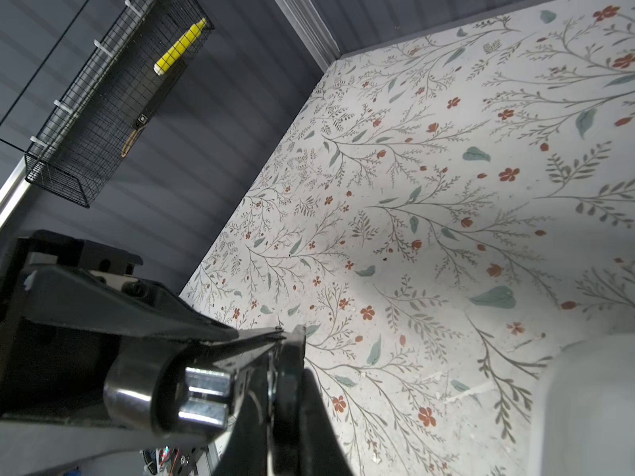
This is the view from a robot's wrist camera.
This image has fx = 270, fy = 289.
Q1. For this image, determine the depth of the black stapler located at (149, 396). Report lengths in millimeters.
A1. Looks like 81 millimeters.

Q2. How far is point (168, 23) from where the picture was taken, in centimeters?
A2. 49.0 centimeters, roughly.

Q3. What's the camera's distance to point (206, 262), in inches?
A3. It's about 25.0 inches away.

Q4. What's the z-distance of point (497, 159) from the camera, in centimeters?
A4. I'd estimate 31.7 centimeters.

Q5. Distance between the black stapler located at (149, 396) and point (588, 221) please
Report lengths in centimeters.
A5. About 32.6 centimeters.

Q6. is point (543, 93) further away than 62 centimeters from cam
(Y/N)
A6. N.

